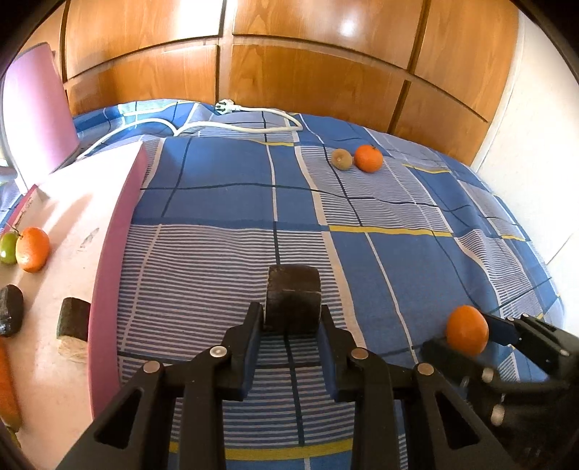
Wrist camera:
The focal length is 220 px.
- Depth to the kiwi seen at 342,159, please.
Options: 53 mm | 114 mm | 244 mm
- 244 mm
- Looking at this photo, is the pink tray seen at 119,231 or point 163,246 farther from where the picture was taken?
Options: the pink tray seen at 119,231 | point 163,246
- point 163,246
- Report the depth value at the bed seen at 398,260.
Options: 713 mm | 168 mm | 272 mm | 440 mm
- 168 mm
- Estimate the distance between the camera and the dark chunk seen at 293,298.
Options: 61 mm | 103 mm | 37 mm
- 103 mm
